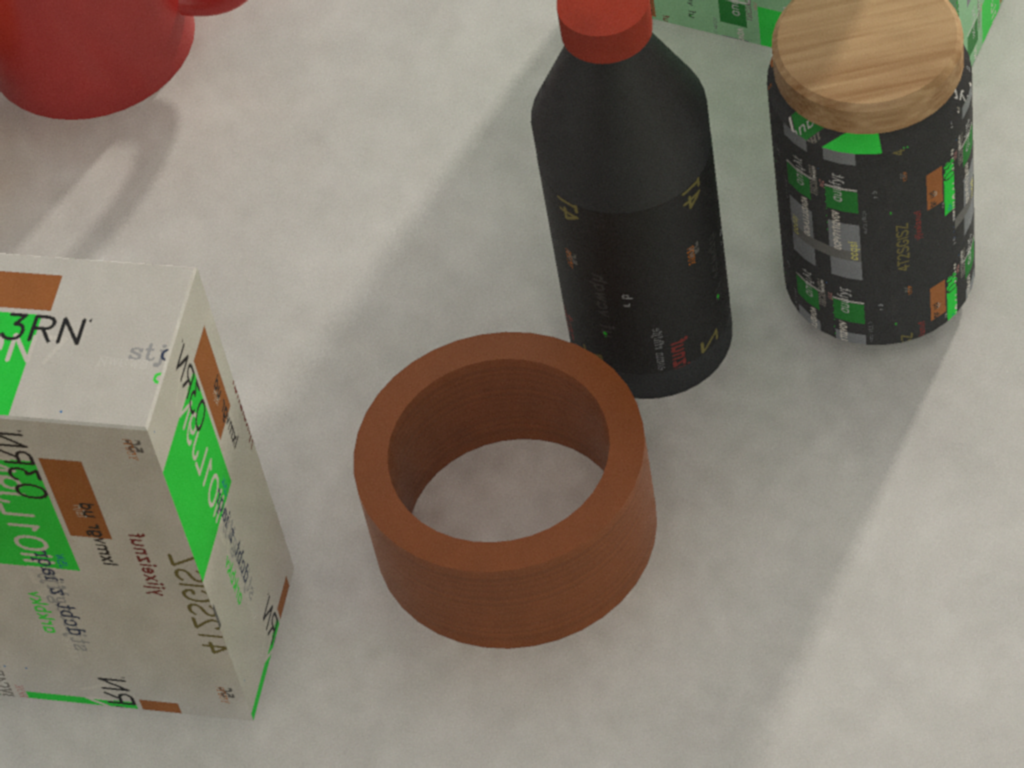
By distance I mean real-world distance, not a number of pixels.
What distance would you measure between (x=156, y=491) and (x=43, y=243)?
27.3 cm

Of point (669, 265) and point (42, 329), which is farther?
point (669, 265)

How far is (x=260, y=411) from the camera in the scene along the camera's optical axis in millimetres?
1179

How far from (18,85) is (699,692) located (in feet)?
1.26

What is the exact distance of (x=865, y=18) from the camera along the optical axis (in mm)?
1080

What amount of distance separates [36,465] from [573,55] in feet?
0.72

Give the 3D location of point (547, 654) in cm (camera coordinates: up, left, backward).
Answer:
(-9.2, -1.2, -110.1)

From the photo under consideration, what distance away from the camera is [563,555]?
3.502 ft

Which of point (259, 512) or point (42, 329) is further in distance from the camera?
point (259, 512)

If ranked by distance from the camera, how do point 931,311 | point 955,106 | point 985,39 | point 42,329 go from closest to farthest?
point 42,329, point 955,106, point 931,311, point 985,39

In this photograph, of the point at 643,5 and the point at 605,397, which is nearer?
the point at 643,5

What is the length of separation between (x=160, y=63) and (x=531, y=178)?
159 millimetres

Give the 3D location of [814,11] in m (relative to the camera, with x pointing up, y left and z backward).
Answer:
(0.125, -0.101, -1.085)

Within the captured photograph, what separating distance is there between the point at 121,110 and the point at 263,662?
274 millimetres

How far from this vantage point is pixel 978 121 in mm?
1218

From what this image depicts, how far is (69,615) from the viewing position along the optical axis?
1064mm

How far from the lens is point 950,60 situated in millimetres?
1065

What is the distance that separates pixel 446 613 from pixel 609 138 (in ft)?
0.56

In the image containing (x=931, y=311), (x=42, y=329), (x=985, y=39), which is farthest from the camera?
(x=985, y=39)

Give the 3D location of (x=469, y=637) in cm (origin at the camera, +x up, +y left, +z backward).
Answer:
(-8.6, 1.4, -110.3)

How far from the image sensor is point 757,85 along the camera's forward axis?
4.077 feet

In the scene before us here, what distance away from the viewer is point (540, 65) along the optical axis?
1.26m

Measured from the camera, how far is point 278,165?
124.9 cm
